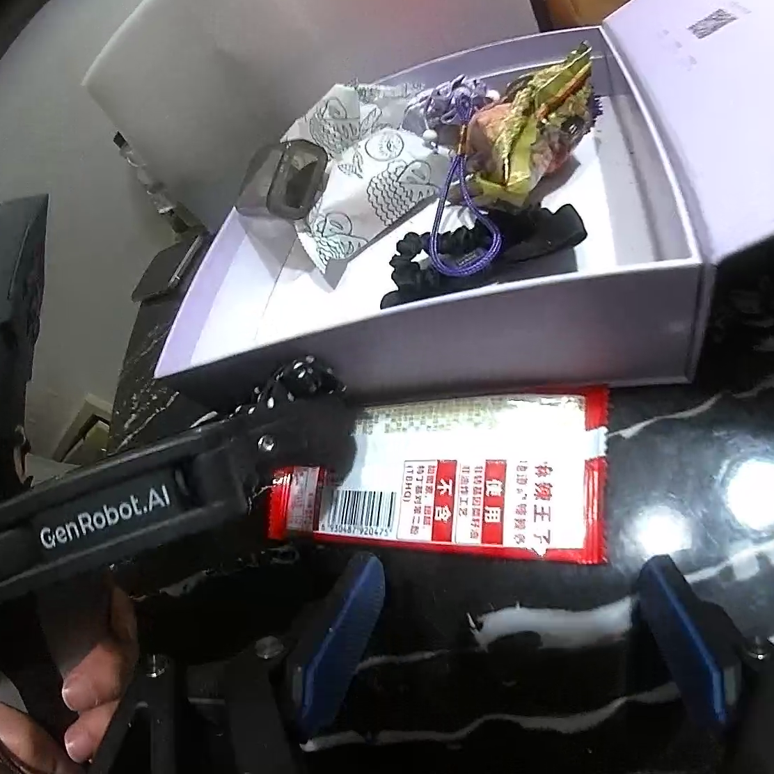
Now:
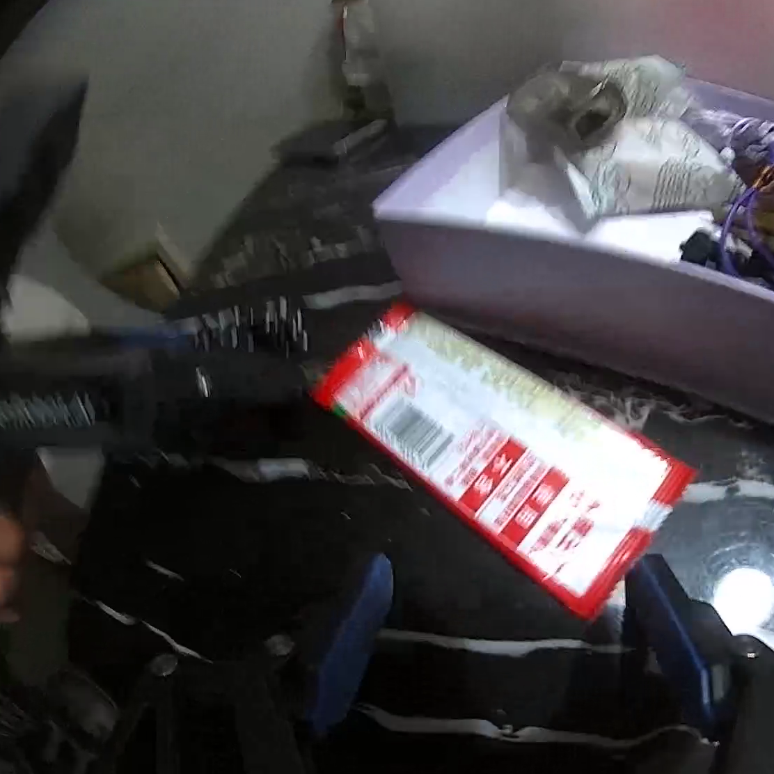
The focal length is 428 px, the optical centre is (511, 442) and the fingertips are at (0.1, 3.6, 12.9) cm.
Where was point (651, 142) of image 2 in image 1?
[354, 171]
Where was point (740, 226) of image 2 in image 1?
[461, 199]
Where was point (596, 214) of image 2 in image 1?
[337, 263]
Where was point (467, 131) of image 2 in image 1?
[214, 250]
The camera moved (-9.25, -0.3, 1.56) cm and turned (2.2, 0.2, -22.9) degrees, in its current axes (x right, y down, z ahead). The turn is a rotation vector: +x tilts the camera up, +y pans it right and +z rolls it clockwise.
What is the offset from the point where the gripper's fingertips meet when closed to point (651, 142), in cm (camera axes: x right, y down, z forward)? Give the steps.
Match in image 1: (354, 171)
Lens distortion: too large to triangulate
Depth by eye ≈ 16.7 cm
Right of the camera ≈ 7.0 cm
Down from the camera ≈ -15.1 cm
From the fingertips = (right, down, depth) − fingertips = (7.0, -15.1, 16.7) − (0.1, 3.6, 12.9) = (6.9, -18.7, 3.8) cm
Is that point where the fingertips would close? no
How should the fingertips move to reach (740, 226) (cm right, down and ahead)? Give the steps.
Match in image 1: (461, 199)
Lens distortion: too large to triangulate
Depth by eye ≈ 17.4 cm
Right of the camera ≈ 11.6 cm
Down from the camera ≈ -11.0 cm
From the fingertips = (right, down, depth) − fingertips = (11.6, -11.0, 17.4) − (0.1, 3.6, 12.9) = (11.5, -14.6, 4.5) cm
Is that point where the fingertips would close? no
